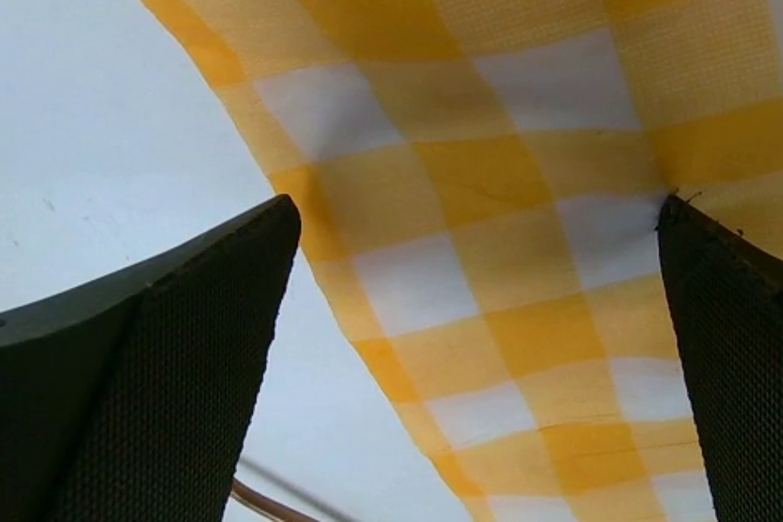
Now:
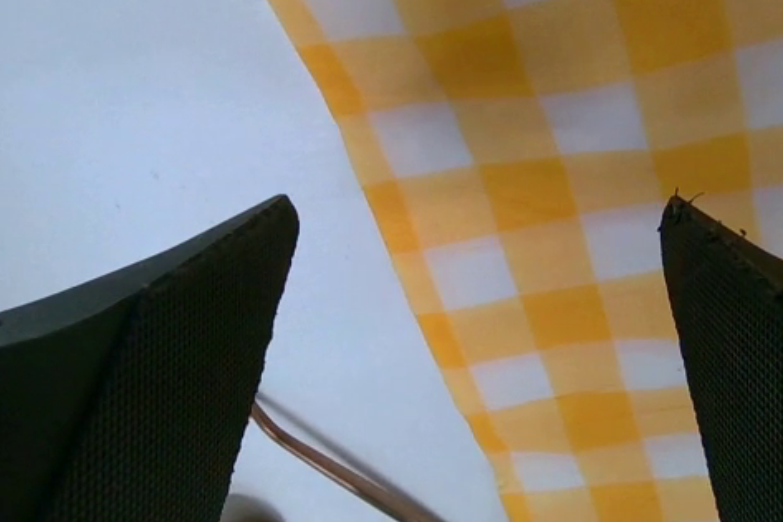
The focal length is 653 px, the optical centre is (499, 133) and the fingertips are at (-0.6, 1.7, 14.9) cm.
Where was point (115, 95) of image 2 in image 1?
out of view
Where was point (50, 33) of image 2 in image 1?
out of view
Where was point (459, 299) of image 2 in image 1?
[404, 318]
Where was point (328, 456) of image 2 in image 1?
[295, 509]
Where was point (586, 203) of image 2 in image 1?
[563, 188]
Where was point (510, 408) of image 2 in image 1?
[482, 445]
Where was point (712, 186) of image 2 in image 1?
[732, 171]
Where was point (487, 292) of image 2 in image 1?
[440, 306]
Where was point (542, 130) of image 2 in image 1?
[491, 100]
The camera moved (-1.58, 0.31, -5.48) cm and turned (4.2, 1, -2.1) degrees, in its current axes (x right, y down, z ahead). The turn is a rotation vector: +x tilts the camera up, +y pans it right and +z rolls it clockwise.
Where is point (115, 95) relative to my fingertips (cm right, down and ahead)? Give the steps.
Match in image 1: out of view, so can't triangulate
Estimated depth ≈ 21.9 cm
Right of the camera ≈ -13.1 cm
Down from the camera ≈ -1.3 cm
From the fingertips = (right, down, depth) − fingertips = (-13.1, -1.3, 21.9) − (-0.6, 1.7, 14.9) = (-12.5, -3.0, 7.0) cm
Is that point where the fingertips would close? no
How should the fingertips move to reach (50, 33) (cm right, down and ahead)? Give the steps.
Match in image 1: out of view, so can't triangulate
Estimated depth ≈ 21.2 cm
Right of the camera ≈ -14.8 cm
Down from the camera ≈ -3.3 cm
From the fingertips = (right, down, depth) − fingertips = (-14.8, -3.3, 21.2) − (-0.6, 1.7, 14.9) = (-14.2, -5.0, 6.3) cm
Is that point where the fingertips would close? no
